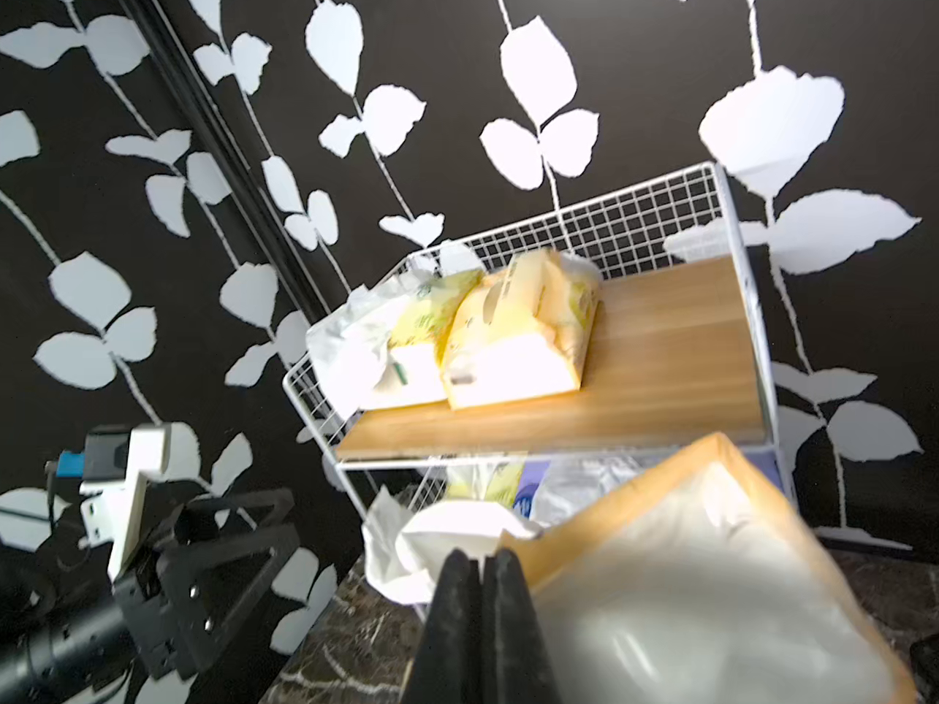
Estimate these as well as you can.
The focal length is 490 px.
Camera-to-pale yellow tissue pack @ (522, 328) range, in cm?
30.9 cm
I'm curious how wide the pale yellow tissue pack @ (522, 328) is. (Unit: cm)
9.5 cm
